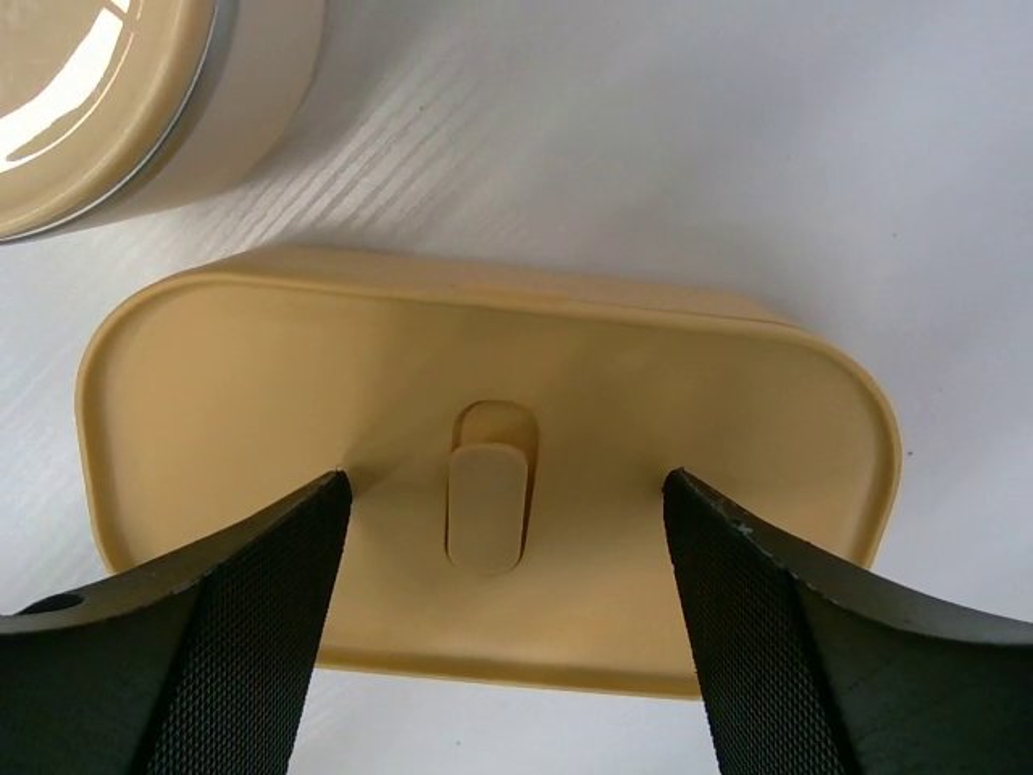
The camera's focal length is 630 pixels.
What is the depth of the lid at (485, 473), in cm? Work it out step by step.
True size ≈ 18.6 cm
Edge pixels: (80, 435), (889, 511)
Size in the image = √((889 − 80)² + (511 − 435)²) = 813 px
Distance = focal length × true size ÷ size in the image = 630 × 18.6 ÷ 813 = 14.4 cm
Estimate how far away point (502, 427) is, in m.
0.140
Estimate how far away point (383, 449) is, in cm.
14.2
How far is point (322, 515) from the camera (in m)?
0.125
